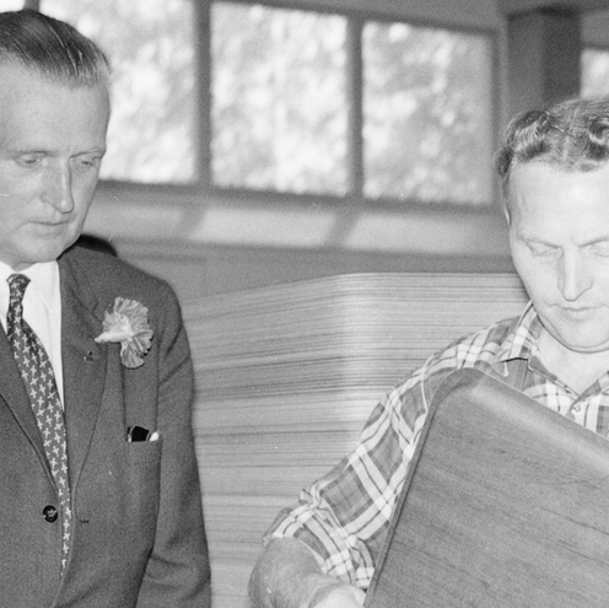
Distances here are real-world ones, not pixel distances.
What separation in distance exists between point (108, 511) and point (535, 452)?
1.89 ft

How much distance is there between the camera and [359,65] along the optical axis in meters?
9.06

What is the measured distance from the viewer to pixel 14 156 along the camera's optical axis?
1929 millimetres

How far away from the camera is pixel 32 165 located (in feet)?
6.34

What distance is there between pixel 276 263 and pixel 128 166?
2.93 ft

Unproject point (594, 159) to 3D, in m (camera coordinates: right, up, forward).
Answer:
(0.30, 0.15, 1.79)

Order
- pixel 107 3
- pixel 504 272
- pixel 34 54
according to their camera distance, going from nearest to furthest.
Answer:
pixel 34 54, pixel 504 272, pixel 107 3

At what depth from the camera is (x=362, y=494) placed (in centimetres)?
201

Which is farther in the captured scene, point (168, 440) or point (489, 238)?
point (489, 238)

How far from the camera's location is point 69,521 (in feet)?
6.27

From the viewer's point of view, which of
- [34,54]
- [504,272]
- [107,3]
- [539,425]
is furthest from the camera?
[107,3]

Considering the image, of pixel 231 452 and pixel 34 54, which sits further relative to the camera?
pixel 231 452

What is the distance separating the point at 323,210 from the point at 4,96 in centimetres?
713

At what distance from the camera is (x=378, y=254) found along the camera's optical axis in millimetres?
9169

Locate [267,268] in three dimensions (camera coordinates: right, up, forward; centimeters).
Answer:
(-19, 18, 873)

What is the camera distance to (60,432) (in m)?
1.97

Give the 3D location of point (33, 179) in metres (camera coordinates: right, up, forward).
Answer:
(-0.30, 0.14, 1.94)

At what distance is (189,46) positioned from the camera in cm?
867

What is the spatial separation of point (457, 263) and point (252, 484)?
6.25 metres

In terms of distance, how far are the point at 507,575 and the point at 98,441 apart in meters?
0.57

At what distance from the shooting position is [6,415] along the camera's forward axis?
191cm

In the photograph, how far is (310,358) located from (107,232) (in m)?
5.83

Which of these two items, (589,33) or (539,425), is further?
(589,33)
